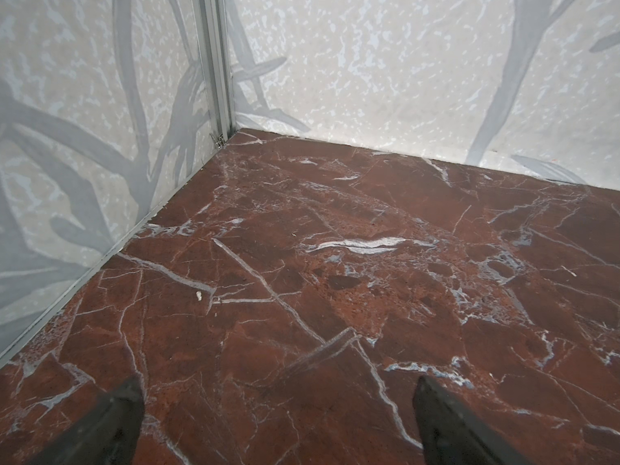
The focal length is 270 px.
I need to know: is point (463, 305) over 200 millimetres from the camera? Yes
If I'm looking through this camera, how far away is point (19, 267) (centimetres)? 21.4 centimetres from the camera.
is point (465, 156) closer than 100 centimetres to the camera Yes
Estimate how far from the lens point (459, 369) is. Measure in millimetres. 199 millimetres or so.
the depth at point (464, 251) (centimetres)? The depth is 28.0 centimetres.
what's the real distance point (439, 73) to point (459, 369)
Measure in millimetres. I'd say 334 millimetres.
